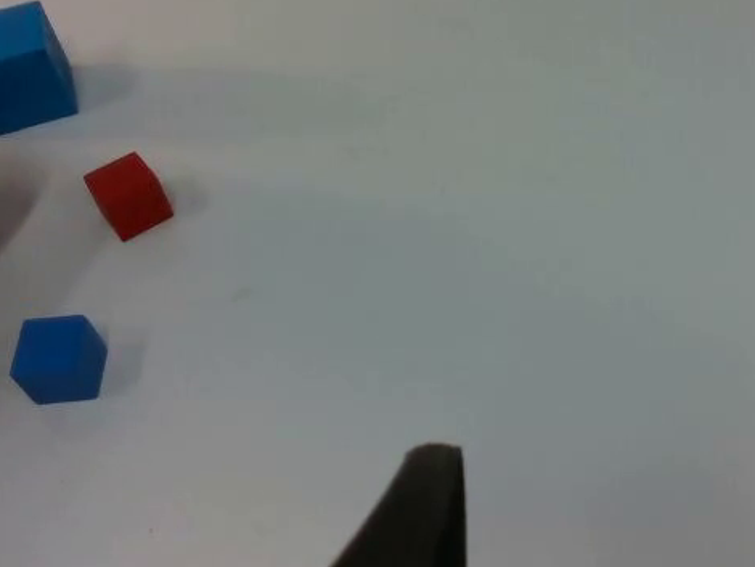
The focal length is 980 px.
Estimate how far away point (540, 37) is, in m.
0.61
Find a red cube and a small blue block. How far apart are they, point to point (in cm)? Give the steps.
Red cube: pixel (127, 191), depth ≈ 50.1 cm
Small blue block: pixel (60, 360), depth ≈ 43.6 cm
Gap in the image plane ≈ 7.8 cm
Depth gap = 50.1 - 43.6 = 6.5 cm
Total distance = √(gap in the image plane² + depth gap²) = √(7.8² + 6.5²) = 10.2 cm
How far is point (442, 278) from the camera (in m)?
0.49
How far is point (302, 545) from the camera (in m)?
0.40
